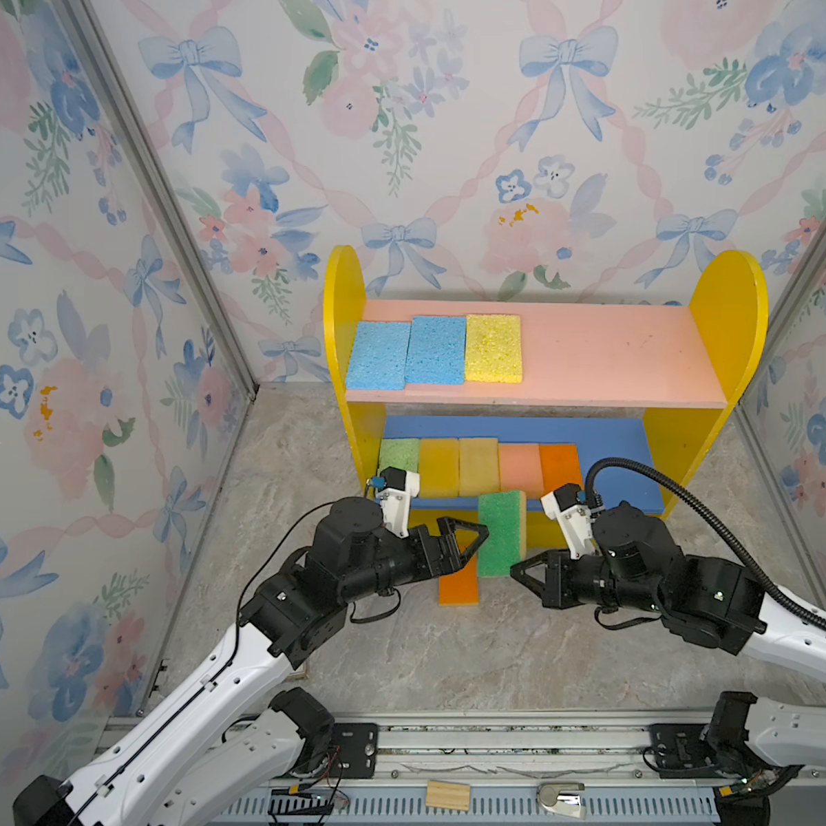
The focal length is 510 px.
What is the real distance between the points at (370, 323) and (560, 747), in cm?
68.4
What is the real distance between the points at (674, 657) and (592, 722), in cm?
17.7
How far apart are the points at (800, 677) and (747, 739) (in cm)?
27.5
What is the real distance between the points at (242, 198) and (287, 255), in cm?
11.9
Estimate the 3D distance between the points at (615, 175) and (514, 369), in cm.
48.1
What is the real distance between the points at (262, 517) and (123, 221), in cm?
55.4
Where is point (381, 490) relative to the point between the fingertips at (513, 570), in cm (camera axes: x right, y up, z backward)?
-17.0, 11.1, 3.7
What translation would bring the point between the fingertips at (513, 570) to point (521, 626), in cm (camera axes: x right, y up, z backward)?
3.1, -14.3, -18.5
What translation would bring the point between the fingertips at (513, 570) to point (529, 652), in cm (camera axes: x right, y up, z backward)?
4.2, -17.6, -15.9
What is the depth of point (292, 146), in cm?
85.7
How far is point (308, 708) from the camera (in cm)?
68.1
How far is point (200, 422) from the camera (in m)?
1.066
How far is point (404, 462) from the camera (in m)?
0.890
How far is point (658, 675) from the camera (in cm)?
82.8
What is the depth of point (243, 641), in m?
0.490
